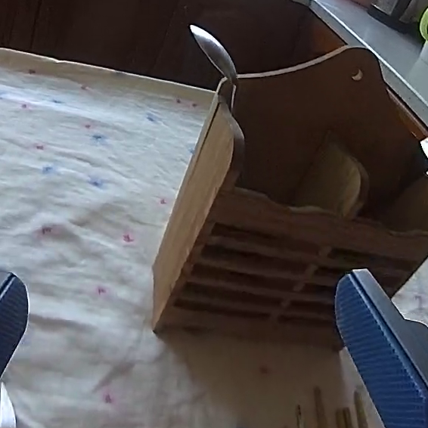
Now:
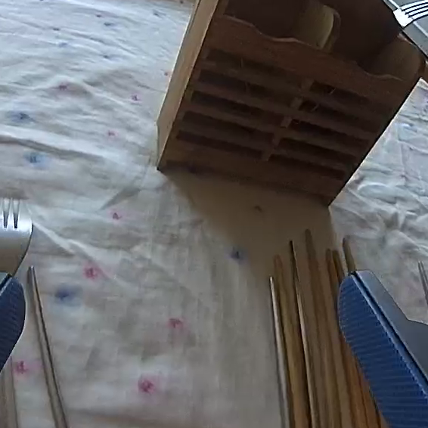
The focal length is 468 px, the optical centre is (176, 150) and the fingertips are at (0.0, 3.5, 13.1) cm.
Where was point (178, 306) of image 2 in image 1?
out of view
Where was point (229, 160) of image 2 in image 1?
[233, 322]
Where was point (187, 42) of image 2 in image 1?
[189, 190]
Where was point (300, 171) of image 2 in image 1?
[311, 326]
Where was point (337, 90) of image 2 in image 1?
[358, 253]
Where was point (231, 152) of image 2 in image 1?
[235, 316]
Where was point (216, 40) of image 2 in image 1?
[224, 215]
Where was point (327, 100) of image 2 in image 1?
[345, 264]
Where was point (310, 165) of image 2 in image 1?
[322, 321]
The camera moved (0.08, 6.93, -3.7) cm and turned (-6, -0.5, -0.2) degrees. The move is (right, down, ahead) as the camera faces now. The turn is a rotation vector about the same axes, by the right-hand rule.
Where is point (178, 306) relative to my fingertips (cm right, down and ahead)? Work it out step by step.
In image 1: out of view, so can't triangulate
Depth ≈ 23.7 cm
Right of the camera ≈ 0.1 cm
Down from the camera ≈ 8.2 cm
From the fingertips = (right, down, depth) − fingertips = (0.1, 8.2, 23.7) − (0.0, 3.5, 13.1) = (0.1, 4.7, 10.6) cm
If I closed now, would that point be between the fingertips? no
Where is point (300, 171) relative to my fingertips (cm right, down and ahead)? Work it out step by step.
In image 1: (311, 326)
Lens distortion: too large to triangulate
Depth ≈ 32.4 cm
Right of the camera ≈ 8.8 cm
Down from the camera ≈ 1.5 cm
From the fingertips = (right, down, depth) − fingertips = (8.8, 1.5, 32.4) − (0.0, 3.5, 13.1) = (8.8, -2.0, 19.3) cm
If I closed now, would that point be between the fingertips? no
